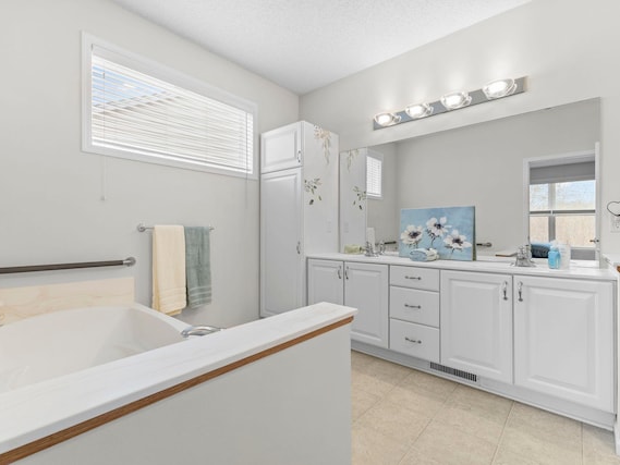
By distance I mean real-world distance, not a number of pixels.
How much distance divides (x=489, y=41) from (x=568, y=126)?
914 millimetres

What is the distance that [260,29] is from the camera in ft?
8.50

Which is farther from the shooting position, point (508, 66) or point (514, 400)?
point (508, 66)

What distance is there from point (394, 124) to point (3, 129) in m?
2.93

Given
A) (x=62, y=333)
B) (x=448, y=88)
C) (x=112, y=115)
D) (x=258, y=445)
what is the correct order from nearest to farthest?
(x=258, y=445), (x=62, y=333), (x=112, y=115), (x=448, y=88)

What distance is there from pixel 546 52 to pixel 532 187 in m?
0.96

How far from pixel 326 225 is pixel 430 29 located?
1.92 metres

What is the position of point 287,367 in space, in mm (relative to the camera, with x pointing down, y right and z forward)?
(384, -66, 888)

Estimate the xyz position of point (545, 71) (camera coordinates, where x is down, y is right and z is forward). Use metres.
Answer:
(-1.15, 1.67, 2.30)

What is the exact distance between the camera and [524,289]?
196cm

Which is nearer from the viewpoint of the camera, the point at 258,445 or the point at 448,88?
the point at 258,445

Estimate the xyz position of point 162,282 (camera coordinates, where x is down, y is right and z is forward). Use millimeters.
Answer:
(394, -1160, 2413)

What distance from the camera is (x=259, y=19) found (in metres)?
2.45

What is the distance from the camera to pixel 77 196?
6.74 feet

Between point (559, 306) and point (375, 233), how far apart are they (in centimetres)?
152

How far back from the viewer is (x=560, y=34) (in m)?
2.25

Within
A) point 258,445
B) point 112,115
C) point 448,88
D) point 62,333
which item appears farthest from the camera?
point 448,88

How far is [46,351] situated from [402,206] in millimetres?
2772

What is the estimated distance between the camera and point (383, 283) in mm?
2564

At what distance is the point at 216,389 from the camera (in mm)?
708

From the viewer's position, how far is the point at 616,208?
79.8 inches

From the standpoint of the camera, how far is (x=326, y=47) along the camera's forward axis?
2.84m
